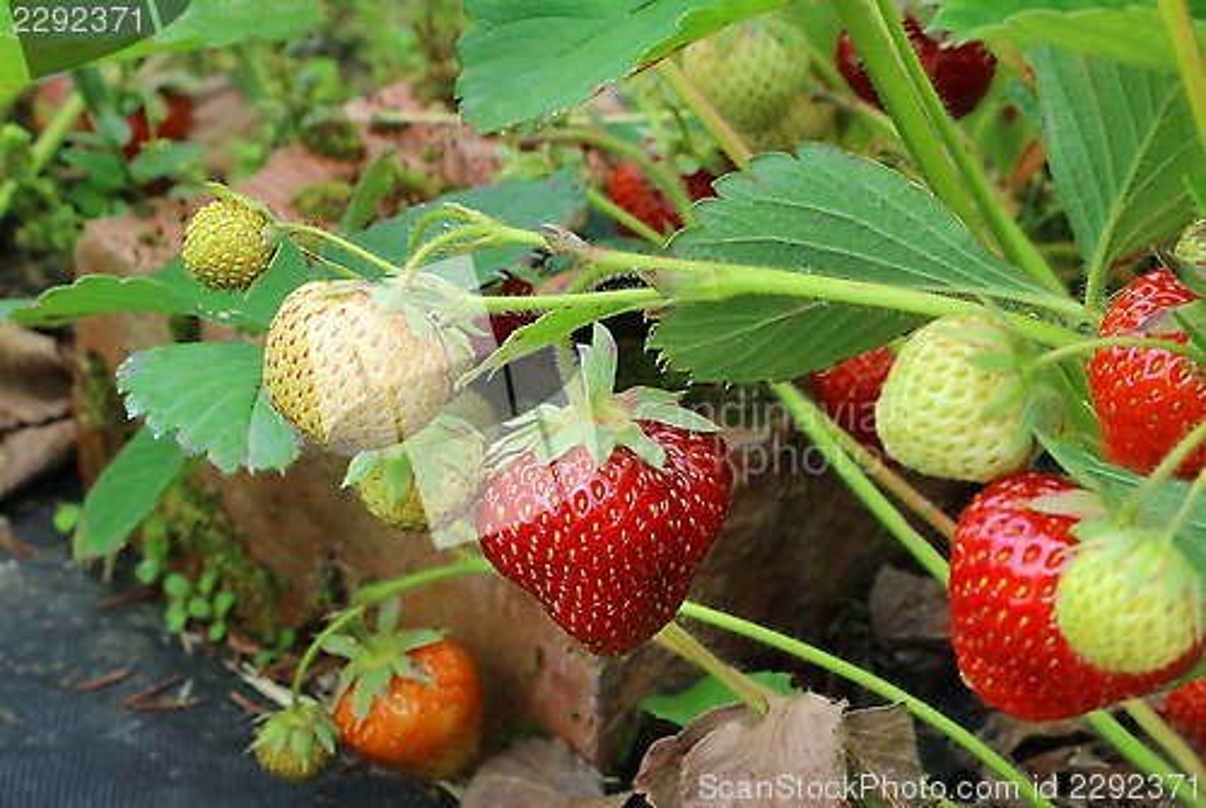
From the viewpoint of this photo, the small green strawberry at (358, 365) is 317 mm away.
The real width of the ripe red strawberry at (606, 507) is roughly 34 mm.
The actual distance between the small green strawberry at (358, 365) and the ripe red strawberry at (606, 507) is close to 48 mm.
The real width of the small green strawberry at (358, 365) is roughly 25 mm.
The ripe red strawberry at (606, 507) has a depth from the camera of 347 mm.
